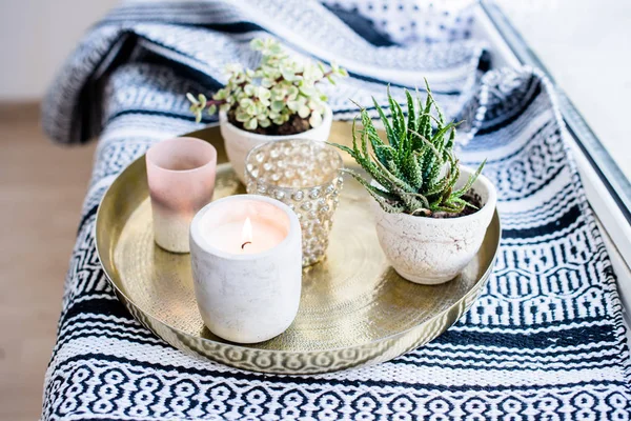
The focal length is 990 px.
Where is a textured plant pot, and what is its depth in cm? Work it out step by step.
Position in the image: (435, 237)
Edge pixels: (388, 259), (494, 208)
Apparent span = sqrt((494 - 388)^2 + (259 - 208)^2) = 118 px
Physical span ≈ 8.9 cm
Distance from the camera = focal length * physical span / apparent span = 990 * 8.9 / 118 = 74.7 cm
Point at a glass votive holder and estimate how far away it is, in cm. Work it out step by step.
Position in the image: (300, 185)
Edge pixels: (275, 141), (325, 253)
Apparent span = sqrt((325 - 275)^2 + (253 - 141)^2) = 123 px
Physical span ≈ 10.1 cm
Distance from the camera = focal length * physical span / apparent span = 990 * 10.1 / 123 = 81.3 cm
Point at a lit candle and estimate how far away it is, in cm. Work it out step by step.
Position in the image: (246, 266)
Edge pixels: (243, 195), (250, 342)
Apparent span = sqrt((250 - 243)^2 + (342 - 195)^2) = 147 px
Physical span ≈ 10.2 cm
Distance from the camera = focal length * physical span / apparent span = 990 * 10.2 / 147 = 68.7 cm
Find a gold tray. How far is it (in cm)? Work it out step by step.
Position in the image: (329, 293)
Edge pixels: (99, 255), (462, 312)
Apparent span = sqrt((462 - 99)^2 + (312 - 255)^2) = 367 px
Physical span ≈ 28.4 cm
Distance from the camera = focal length * physical span / apparent span = 990 * 28.4 / 367 = 76.6 cm
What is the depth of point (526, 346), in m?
0.74
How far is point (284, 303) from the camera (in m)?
0.69
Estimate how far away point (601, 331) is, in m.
0.75
